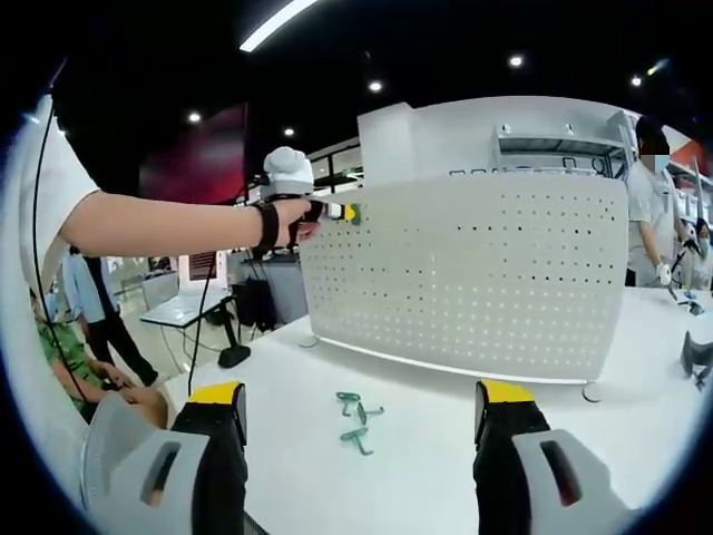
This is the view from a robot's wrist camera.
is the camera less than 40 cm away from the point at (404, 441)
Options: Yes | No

Yes

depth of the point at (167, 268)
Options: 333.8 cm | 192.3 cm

333.8 cm

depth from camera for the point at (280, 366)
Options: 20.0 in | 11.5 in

20.0 in

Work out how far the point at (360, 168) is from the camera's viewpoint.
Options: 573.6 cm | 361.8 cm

361.8 cm

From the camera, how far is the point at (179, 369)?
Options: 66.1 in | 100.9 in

66.1 in

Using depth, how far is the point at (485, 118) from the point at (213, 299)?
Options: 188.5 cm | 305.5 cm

305.5 cm

